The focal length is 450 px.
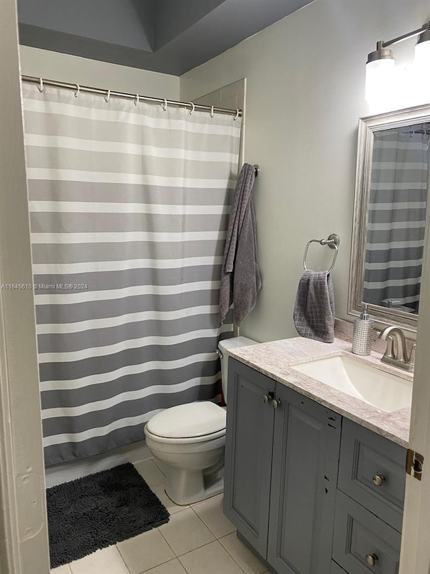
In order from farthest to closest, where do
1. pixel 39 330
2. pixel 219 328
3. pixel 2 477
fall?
pixel 219 328
pixel 39 330
pixel 2 477

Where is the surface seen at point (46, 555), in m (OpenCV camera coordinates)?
(-0.22, 0.35, 0.58)

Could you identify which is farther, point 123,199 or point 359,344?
point 123,199

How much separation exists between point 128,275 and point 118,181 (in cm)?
48

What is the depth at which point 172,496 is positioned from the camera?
2.25 m

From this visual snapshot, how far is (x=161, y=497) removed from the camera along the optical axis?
2.29m

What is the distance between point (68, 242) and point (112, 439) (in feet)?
3.57

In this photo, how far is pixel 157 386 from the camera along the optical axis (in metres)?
2.54

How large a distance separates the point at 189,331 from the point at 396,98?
5.07 ft

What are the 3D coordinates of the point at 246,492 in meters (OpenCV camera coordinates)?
(0.13, 0.83, 1.83)

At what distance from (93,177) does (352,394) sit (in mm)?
1526

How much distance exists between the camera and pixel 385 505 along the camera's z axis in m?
1.25

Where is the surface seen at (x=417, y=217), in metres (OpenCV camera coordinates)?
(0.75, -0.26, 1.68)

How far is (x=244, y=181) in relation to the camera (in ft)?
7.93

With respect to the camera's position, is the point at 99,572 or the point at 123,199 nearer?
the point at 99,572

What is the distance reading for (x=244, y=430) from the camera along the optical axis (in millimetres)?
1812

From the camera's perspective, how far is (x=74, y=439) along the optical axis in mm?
2328

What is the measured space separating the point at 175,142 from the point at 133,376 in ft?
4.18

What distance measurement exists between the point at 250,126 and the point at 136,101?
627 mm

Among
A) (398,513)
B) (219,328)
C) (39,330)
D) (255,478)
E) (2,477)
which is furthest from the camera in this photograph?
(219,328)

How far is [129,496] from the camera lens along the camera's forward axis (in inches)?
89.4

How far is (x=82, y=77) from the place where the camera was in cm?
265

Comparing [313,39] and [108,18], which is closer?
[313,39]
